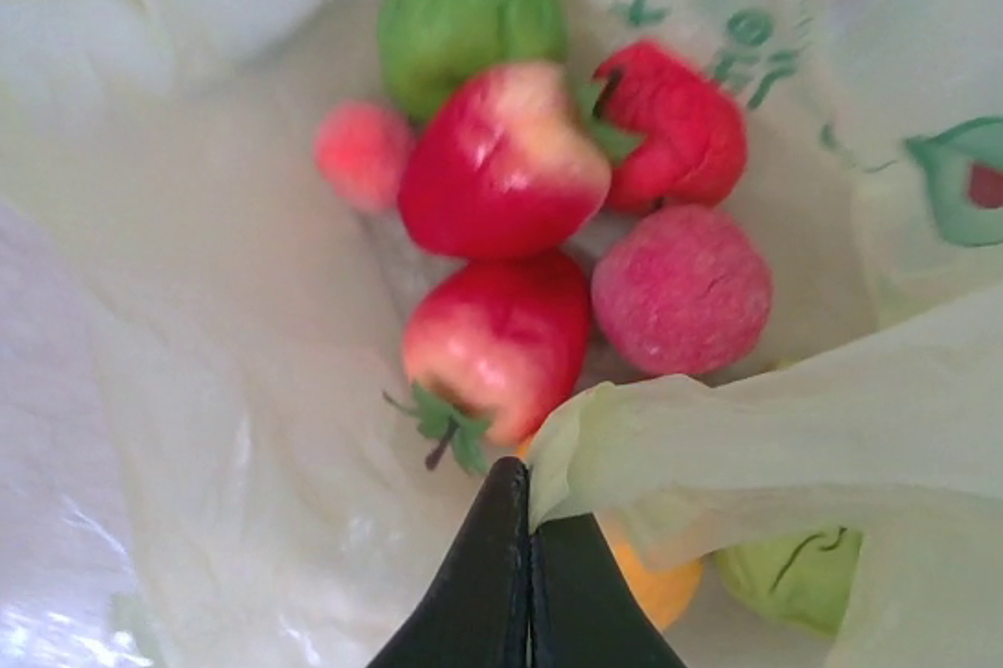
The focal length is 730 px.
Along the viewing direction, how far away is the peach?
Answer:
22.9 cm
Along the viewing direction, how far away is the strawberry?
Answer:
23.1 cm
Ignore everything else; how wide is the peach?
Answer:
5.7 cm
